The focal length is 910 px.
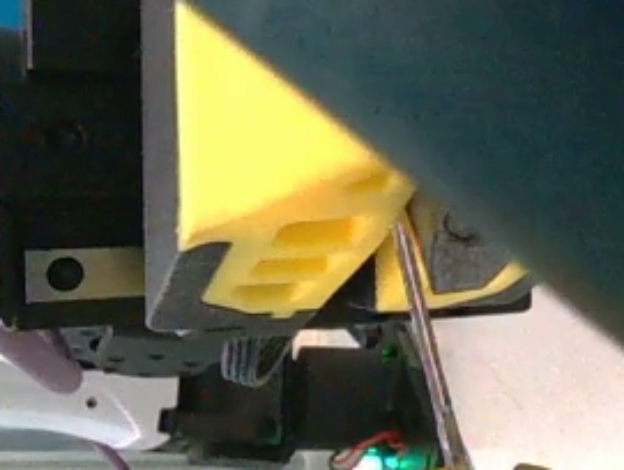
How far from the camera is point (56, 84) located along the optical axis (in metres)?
0.156

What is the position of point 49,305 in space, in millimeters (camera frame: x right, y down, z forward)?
(-44, 12, 165)

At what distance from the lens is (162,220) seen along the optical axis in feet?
0.395

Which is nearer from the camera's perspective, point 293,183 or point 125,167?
point 293,183

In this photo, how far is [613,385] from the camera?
29.7 cm

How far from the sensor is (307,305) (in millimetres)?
137

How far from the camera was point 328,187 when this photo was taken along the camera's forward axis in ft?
0.326

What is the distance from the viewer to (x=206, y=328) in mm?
142

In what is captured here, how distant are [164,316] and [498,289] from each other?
51mm

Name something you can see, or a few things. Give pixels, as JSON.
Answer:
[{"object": "small dark padlock", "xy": [477, 263]}, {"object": "thin pale silvery key", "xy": [434, 383]}]

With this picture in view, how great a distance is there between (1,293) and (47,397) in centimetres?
33.9

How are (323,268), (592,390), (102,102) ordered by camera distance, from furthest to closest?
(592,390)
(102,102)
(323,268)

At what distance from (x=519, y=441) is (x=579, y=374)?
66 mm

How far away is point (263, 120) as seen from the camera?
101mm

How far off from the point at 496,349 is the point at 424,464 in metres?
0.112

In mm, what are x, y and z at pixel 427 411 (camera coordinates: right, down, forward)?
(64, 97, 501)

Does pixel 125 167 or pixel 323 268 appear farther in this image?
pixel 125 167

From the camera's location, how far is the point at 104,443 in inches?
20.45
